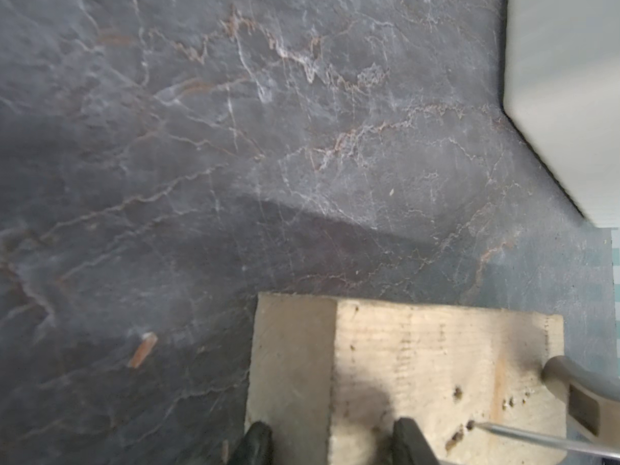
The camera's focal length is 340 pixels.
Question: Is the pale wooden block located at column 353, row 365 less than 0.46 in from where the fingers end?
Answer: nope

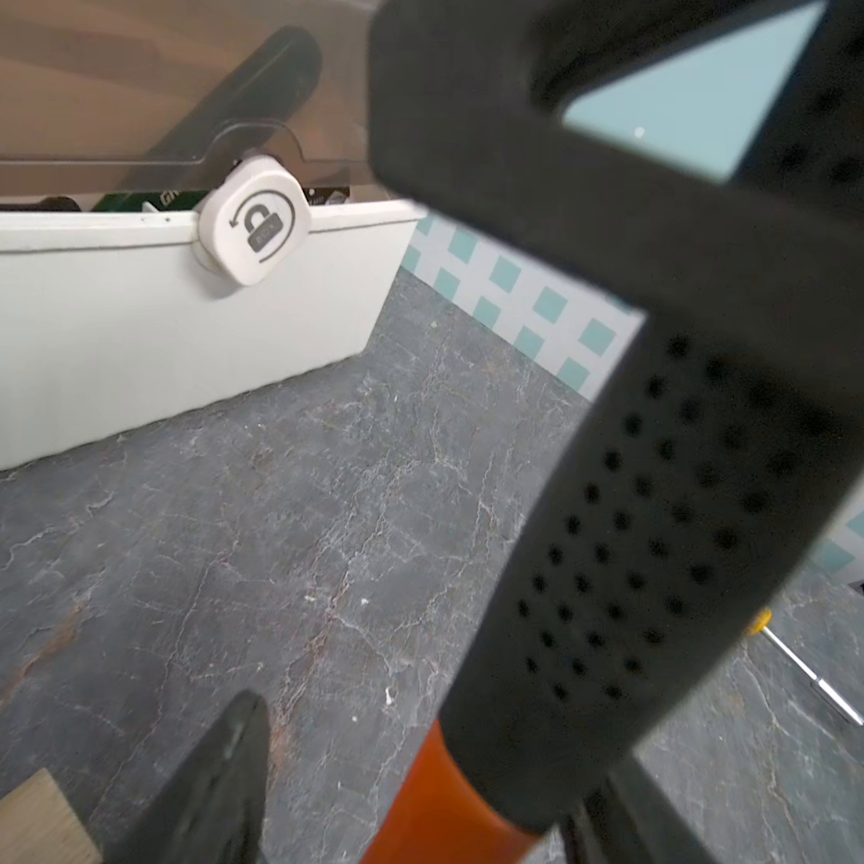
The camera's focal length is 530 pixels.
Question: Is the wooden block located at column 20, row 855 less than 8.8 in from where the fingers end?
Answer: yep

